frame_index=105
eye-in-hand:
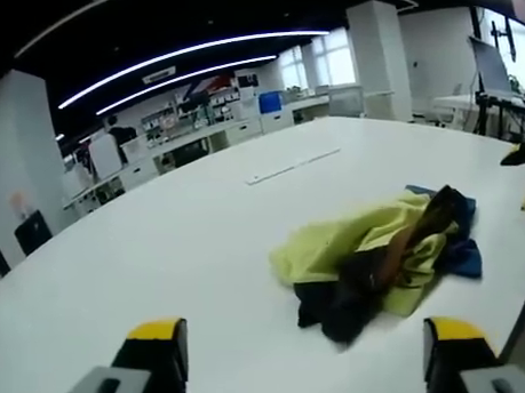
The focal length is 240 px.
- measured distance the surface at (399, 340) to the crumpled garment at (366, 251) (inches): 3.5
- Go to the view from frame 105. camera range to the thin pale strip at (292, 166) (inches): 25.4
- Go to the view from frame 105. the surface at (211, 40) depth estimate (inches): 172.1
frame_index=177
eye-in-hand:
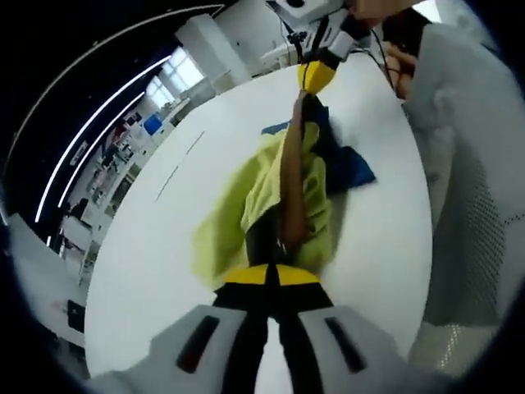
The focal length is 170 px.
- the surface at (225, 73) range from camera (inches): 116.3
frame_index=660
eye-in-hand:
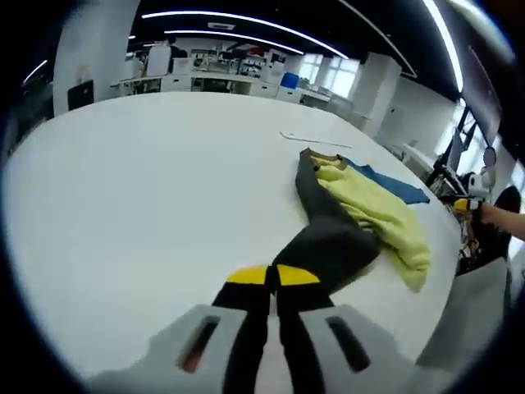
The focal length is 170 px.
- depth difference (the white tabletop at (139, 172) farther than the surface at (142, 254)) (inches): 3.4
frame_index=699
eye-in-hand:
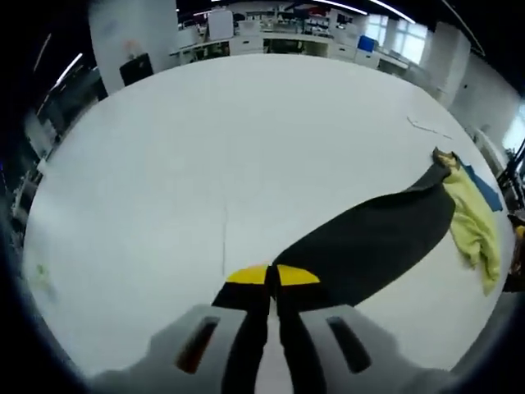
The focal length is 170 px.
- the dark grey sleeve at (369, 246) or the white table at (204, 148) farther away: white table
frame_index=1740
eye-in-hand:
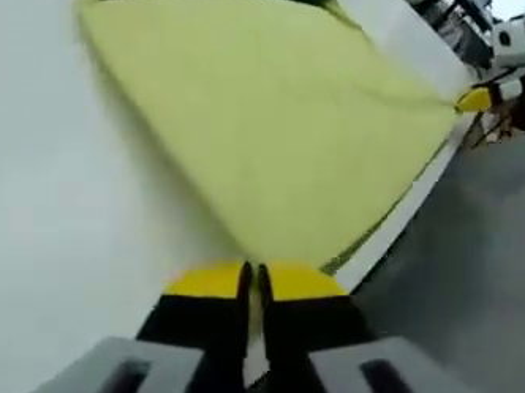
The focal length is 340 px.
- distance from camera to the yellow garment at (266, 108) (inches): 9.1
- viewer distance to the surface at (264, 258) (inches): 7.0
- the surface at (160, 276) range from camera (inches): 5.8
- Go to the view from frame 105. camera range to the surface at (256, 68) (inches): 254.1
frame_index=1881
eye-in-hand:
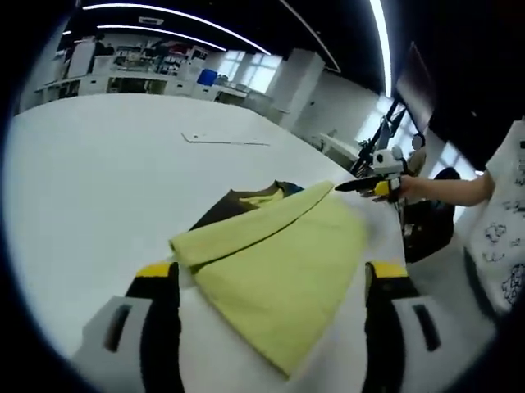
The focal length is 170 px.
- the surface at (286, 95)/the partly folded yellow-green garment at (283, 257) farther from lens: surface at (286, 95)
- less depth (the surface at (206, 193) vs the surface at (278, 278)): surface at (278, 278)
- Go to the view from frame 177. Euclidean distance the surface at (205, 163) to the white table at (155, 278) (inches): 10.9
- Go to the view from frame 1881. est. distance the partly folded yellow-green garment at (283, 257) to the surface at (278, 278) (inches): 1.3
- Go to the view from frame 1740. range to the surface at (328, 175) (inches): 9.1
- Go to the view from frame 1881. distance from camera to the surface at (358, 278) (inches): 8.9
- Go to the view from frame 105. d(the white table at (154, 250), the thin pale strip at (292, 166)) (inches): 16.0
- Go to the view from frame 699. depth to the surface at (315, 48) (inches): 67.1
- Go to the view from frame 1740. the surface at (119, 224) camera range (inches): 5.9
